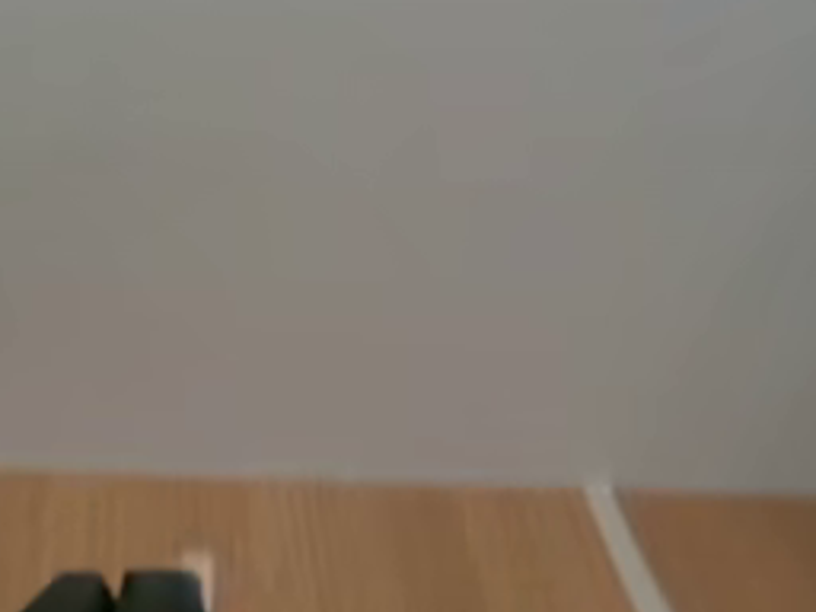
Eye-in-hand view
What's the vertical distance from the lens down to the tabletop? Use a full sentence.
The camera is 10.6 in above the tabletop.
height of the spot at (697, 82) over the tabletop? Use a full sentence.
Relative to the tabletop, the height of the spot at (697, 82) is 6.9 in.
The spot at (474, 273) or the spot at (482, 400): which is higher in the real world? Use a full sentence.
The one that's higher is the spot at (474, 273).
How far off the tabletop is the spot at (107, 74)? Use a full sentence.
The spot at (107, 74) is 6.6 in above the tabletop.
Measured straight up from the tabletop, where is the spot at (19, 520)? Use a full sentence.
The spot at (19, 520) is 0.0 in above the tabletop.
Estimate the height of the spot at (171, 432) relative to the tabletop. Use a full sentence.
The spot at (171, 432) is 0.7 in above the tabletop.
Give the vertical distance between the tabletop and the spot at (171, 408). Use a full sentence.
Measured up from the tabletop, the spot at (171, 408) is at 1.2 in.
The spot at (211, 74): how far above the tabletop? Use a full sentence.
The spot at (211, 74) is 6.7 in above the tabletop.
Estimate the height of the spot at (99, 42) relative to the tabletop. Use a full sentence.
The spot at (99, 42) is 7.1 in above the tabletop.
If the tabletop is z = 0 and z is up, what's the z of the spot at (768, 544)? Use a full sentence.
Relative to the tabletop, the height of the spot at (768, 544) is 0.0 in.
